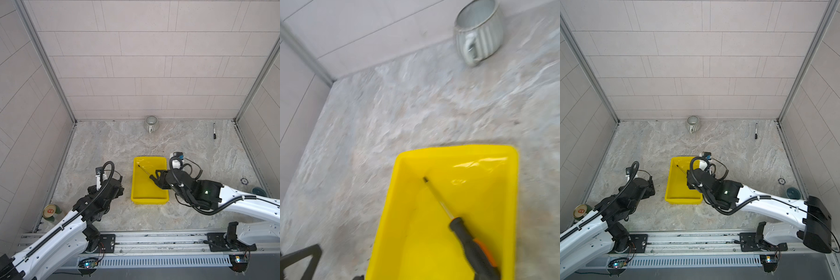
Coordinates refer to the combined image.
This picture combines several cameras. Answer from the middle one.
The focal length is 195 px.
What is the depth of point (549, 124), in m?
0.305
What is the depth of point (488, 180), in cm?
30.8
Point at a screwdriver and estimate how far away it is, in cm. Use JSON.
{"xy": [472, 246], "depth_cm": 26.8}
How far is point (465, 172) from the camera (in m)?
0.318
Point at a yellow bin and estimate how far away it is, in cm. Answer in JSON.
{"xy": [387, 229], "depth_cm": 29.7}
